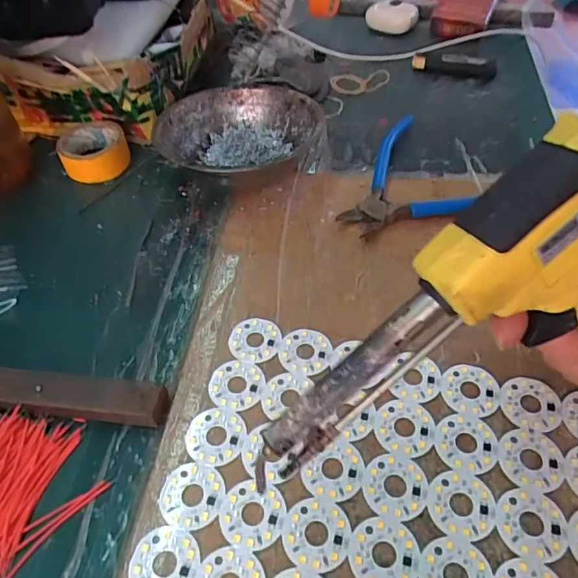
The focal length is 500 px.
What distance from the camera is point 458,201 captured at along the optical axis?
35.0 centimetres

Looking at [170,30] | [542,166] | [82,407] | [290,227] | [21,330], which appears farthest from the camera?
[170,30]

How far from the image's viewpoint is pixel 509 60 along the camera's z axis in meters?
0.51

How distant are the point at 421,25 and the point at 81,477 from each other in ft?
1.83

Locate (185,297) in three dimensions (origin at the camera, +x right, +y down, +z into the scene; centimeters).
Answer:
(-6.7, 0.6, 32.6)

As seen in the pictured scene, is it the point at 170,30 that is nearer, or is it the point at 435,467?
the point at 435,467

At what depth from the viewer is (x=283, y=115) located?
0.42m

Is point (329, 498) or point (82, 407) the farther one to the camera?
point (82, 407)

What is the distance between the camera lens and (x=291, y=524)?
23.0 centimetres

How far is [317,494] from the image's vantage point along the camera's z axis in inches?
9.38

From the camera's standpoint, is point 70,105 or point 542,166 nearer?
point 542,166

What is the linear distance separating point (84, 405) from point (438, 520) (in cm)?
18.3

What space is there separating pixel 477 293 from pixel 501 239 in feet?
0.07

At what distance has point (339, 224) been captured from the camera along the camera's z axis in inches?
14.00

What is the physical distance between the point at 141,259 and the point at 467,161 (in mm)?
266

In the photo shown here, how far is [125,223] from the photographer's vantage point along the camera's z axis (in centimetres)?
37.1

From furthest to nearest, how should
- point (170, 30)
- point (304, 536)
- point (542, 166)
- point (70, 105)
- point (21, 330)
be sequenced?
point (170, 30) > point (70, 105) > point (21, 330) > point (304, 536) > point (542, 166)

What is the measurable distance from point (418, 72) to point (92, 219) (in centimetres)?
34.5

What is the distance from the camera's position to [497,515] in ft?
0.75

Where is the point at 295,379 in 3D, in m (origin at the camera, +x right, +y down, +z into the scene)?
(0.003, 0.050, 0.278)

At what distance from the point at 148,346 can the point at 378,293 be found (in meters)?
0.15

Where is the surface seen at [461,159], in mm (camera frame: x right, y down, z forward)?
(142, -107, 410)

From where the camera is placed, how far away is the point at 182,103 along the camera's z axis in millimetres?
407
